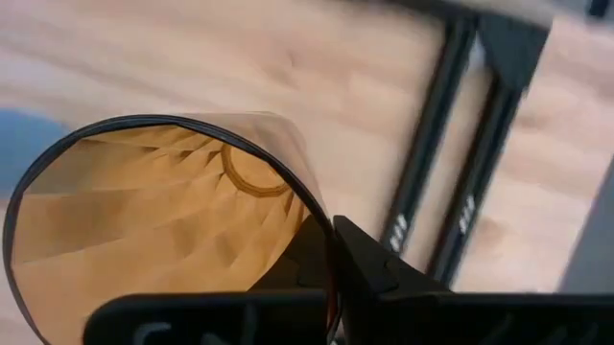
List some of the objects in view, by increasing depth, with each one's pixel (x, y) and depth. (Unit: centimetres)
black metal stand: [512, 47], 26.6 cm
blue object: [24, 135], 28.8 cm

